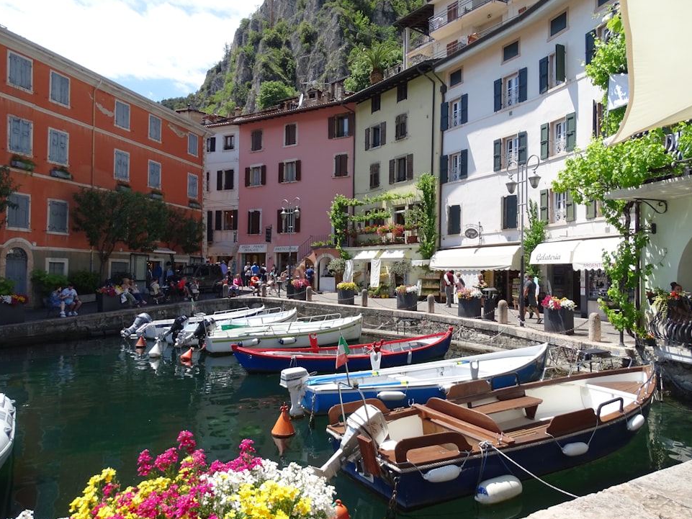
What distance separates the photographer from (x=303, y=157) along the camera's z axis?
39182mm

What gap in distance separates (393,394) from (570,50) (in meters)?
18.2

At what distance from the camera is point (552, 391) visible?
9960 millimetres

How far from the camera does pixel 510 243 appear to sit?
24.7 metres

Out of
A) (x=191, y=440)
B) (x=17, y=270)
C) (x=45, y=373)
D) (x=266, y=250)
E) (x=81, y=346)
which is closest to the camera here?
(x=191, y=440)

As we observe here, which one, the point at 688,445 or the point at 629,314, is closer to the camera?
the point at 688,445

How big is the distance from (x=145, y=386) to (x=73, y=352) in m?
6.11

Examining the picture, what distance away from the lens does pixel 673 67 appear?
370 centimetres

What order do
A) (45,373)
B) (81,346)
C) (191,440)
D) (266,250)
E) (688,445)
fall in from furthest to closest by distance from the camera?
(266,250), (81,346), (45,373), (688,445), (191,440)

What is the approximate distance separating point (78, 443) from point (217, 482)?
8.03 metres

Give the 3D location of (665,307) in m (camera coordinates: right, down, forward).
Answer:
(6.86, 1.03, 11.56)

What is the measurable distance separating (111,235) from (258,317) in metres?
9.25

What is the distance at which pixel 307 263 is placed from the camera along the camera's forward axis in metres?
36.7

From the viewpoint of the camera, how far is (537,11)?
23.0 metres

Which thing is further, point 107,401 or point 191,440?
point 107,401

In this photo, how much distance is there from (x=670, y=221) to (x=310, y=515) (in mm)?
11958

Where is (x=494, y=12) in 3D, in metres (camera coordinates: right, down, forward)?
(8.84, -14.72, 32.03)

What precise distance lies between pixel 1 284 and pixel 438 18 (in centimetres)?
3013

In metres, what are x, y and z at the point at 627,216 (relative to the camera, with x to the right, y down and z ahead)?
(6.87, -1.06, 13.14)

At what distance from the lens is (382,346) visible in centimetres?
1662

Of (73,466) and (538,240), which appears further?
(538,240)

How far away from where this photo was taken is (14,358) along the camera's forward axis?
697 inches

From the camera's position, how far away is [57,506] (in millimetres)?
7424
